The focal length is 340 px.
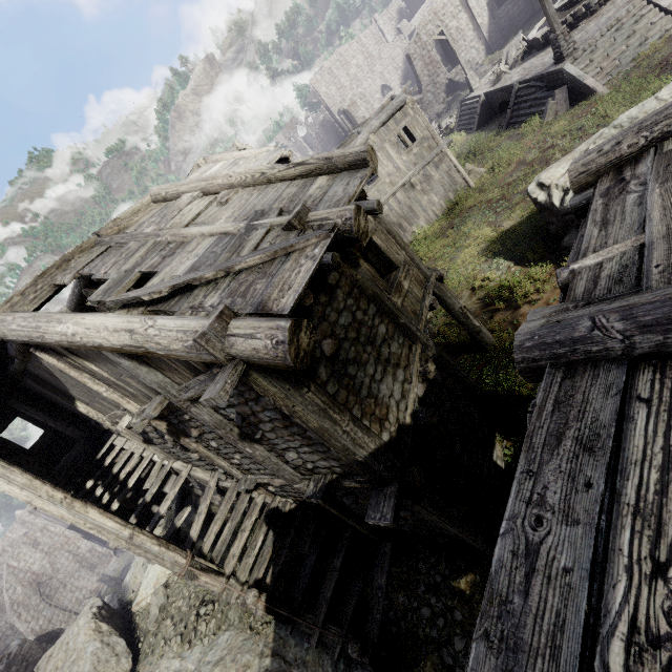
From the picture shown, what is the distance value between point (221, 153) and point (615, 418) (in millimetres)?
11671

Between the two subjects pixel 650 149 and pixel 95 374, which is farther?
pixel 95 374

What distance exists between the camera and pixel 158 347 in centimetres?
447

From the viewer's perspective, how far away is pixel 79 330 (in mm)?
5199

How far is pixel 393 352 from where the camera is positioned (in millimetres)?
6016

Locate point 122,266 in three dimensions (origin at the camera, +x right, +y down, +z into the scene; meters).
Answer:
(-4.16, -1.36, 6.54)

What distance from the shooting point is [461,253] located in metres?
14.0

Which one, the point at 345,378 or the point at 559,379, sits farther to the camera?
the point at 345,378

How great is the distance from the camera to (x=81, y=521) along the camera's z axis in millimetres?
6324

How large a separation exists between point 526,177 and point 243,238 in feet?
45.0

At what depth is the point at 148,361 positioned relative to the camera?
17.6 feet

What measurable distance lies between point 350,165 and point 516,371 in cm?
626

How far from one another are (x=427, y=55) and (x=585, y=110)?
2909 centimetres

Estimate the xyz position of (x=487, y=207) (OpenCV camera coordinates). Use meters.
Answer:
(6.70, -5.68, 14.84)

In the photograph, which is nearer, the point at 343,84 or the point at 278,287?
the point at 278,287

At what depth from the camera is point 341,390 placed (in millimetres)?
4926

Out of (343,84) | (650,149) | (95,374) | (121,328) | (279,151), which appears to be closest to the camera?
(650,149)

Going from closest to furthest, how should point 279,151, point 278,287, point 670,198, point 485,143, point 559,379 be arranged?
point 559,379 < point 670,198 < point 278,287 < point 279,151 < point 485,143

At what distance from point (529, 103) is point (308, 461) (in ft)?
70.6

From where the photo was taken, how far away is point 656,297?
167 cm

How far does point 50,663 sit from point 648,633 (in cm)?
1835

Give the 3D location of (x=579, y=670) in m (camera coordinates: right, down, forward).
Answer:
(0.87, 1.20, 1.20)

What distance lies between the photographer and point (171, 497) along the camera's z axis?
8.97 m
